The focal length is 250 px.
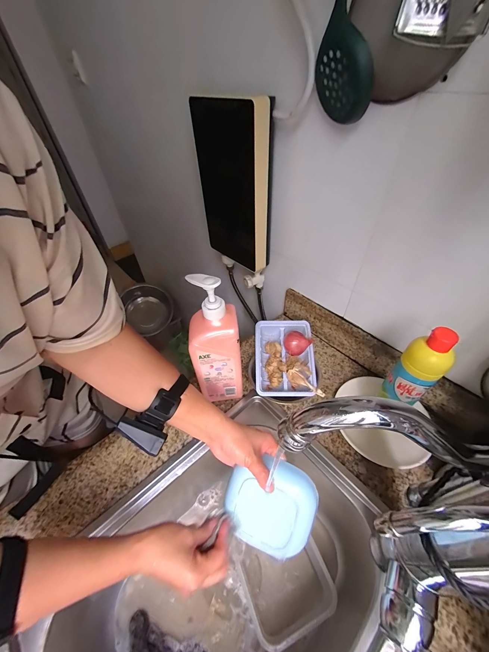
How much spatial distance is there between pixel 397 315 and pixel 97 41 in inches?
51.04

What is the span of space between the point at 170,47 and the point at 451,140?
0.855 m

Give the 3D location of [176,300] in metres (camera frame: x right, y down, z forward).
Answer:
(-0.398, -0.148, 1.465)

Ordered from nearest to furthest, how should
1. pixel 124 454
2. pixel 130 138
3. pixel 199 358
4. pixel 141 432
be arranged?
pixel 141 432 < pixel 199 358 < pixel 124 454 < pixel 130 138

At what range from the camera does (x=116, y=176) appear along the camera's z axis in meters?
1.226

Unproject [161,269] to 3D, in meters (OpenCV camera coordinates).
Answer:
(-0.497, -0.336, 1.490)

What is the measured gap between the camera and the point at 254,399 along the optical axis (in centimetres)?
51.3

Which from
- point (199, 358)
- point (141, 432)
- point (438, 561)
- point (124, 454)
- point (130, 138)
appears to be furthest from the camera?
point (130, 138)

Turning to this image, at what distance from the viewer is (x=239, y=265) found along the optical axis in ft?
2.461

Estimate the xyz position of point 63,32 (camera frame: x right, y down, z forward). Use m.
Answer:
(-0.629, -1.021, 0.867)

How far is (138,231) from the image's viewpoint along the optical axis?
141.0 cm

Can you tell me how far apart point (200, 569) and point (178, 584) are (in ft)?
0.094

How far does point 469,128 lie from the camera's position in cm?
30.4

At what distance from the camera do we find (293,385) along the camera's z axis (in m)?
0.510

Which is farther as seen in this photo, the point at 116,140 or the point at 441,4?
the point at 116,140

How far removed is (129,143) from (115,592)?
1.444 meters

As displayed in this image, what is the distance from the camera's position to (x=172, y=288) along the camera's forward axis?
150.0cm

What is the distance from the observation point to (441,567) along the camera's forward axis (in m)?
0.202

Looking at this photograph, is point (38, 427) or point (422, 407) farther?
point (422, 407)

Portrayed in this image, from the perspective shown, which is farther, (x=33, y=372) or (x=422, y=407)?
(x=422, y=407)

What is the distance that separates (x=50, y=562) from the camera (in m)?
0.275

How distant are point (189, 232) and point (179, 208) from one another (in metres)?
0.121

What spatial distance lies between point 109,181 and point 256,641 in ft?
5.484
